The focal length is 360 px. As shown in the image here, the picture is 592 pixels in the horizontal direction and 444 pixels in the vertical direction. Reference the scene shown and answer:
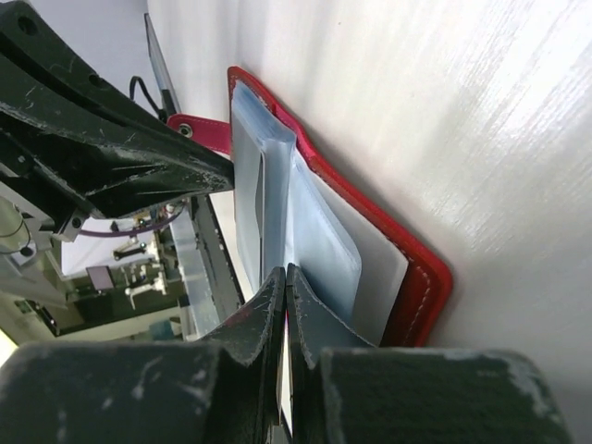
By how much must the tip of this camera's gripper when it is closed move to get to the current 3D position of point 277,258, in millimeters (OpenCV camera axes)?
(-4, -5, 11)

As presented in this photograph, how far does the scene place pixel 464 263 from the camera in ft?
0.25

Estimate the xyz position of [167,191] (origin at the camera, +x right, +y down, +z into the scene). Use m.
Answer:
(-0.073, -0.019, 0.206)

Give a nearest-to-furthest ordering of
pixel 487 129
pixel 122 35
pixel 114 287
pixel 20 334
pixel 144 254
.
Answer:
pixel 487 129 → pixel 122 35 → pixel 144 254 → pixel 114 287 → pixel 20 334

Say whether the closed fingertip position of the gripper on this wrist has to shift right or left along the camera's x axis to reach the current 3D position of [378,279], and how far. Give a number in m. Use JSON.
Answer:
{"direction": "right", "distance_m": 0.027}

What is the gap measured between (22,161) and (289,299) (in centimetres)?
14.7

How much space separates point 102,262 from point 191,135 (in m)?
3.58

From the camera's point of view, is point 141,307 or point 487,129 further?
point 141,307

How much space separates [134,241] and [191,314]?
94.40 inches

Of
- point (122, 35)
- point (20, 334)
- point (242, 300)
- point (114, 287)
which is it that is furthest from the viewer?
point (20, 334)

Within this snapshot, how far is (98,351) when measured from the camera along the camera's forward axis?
3.3cm

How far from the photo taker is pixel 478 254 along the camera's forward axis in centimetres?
7.2

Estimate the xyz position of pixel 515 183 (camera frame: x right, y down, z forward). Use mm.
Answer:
(38, -7, 62)

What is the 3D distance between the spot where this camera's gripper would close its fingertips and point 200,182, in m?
0.08

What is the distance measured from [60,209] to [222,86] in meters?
0.12

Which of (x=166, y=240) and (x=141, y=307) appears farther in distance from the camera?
(x=141, y=307)

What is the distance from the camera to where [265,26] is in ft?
0.49

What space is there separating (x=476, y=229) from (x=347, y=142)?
0.05 metres

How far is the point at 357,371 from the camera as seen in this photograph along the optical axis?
1.27 inches

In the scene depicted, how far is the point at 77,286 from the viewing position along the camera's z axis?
371.6 cm

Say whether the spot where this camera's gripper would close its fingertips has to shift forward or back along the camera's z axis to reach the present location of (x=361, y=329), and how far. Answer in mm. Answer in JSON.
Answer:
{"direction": "back", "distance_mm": 34}

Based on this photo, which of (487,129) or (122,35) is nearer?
(487,129)

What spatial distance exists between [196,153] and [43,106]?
6.8 cm

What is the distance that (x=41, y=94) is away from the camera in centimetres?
15.5

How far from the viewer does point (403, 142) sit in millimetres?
86

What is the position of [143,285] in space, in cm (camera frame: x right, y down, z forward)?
(-141.5, 56.1, 335.8)

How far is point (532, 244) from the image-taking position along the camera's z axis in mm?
61
